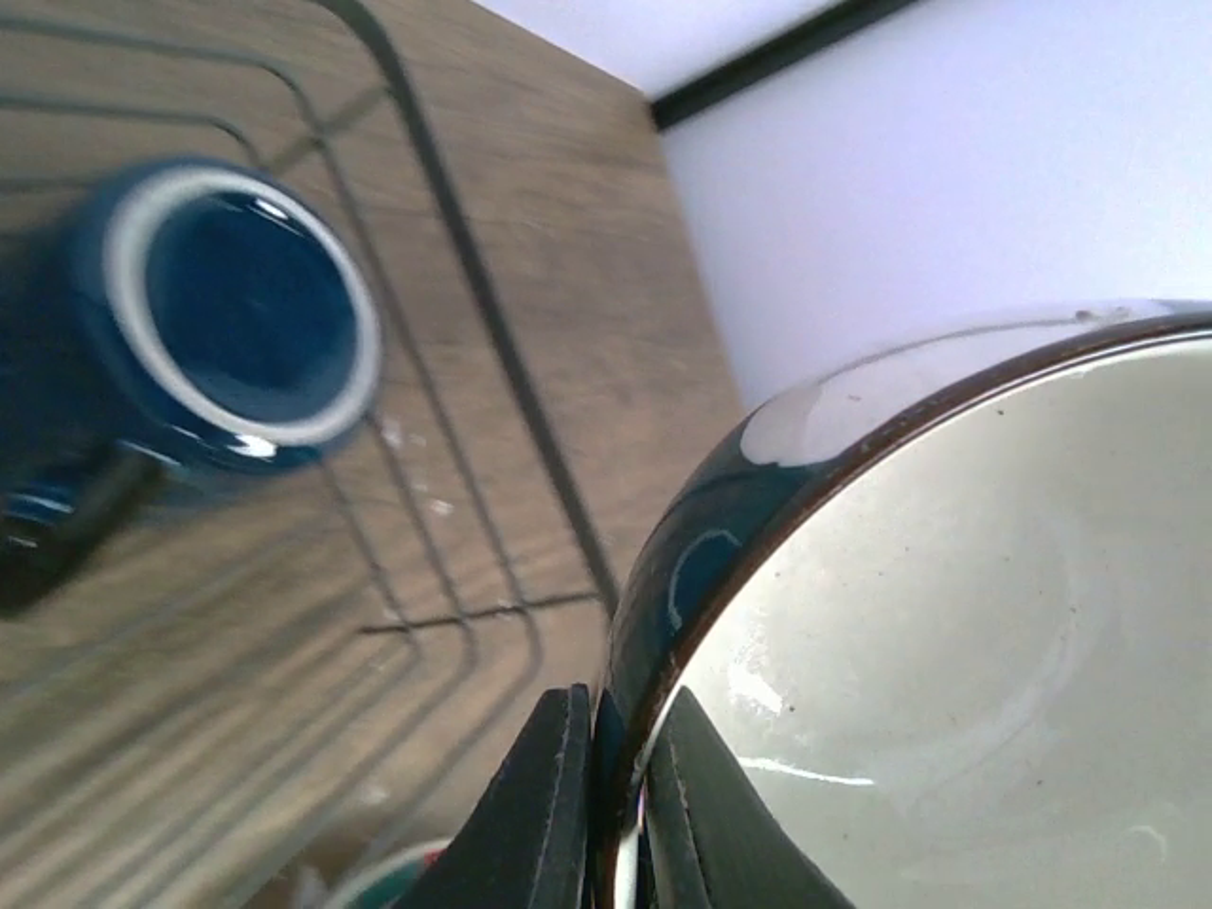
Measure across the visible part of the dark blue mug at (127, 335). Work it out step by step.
Physical span ≈ 6.7 cm
Opposite edges: (68, 214), (204, 489)
Span in the image = √((204 − 68)² + (489 − 214)²) = 307 px
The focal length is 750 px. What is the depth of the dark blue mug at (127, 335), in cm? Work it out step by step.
Distance = focal length × physical span ÷ span in the image = 750 × 6.7 ÷ 307 = 16.4 cm
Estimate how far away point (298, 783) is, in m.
0.28
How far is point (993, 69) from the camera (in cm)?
67.8
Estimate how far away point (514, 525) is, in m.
0.42
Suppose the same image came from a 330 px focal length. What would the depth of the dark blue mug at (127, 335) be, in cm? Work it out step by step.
Distance = focal length × physical span ÷ span in the image = 330 × 6.7 ÷ 307 = 7.2 cm
